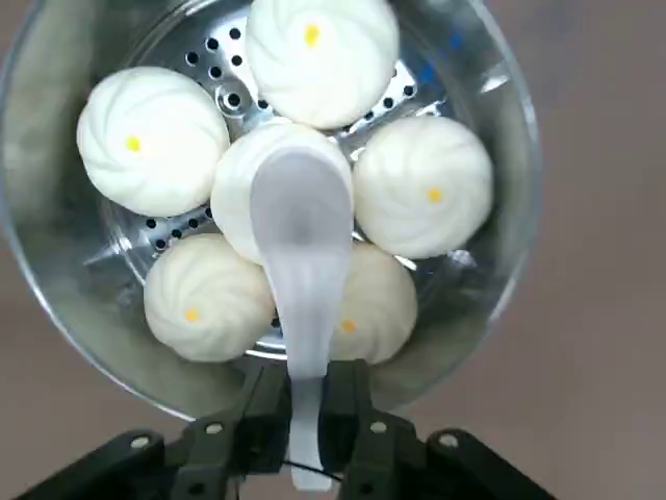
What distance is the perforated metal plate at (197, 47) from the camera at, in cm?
Around 22.9 centimeters
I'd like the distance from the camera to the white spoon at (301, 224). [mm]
Around 144 millimeters
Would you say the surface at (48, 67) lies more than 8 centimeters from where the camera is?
Yes
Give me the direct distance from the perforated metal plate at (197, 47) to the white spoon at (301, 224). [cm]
Around 15.3 centimeters
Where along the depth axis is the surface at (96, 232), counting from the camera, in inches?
Around 9.7 inches
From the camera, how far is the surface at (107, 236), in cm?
Around 25.3 centimeters
